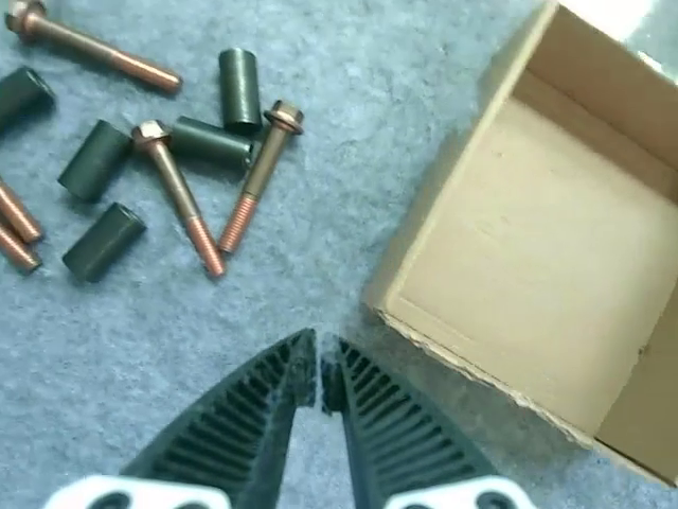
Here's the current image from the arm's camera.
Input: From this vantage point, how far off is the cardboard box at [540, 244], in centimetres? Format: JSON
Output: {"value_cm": 25}
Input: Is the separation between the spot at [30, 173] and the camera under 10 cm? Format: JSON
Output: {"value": false}
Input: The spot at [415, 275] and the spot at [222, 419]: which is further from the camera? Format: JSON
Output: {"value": "spot at [415, 275]"}
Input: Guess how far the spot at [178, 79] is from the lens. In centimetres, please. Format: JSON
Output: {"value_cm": 22}
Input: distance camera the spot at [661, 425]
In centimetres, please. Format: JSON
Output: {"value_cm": 22}
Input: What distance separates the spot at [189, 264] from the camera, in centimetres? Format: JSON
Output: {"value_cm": 23}
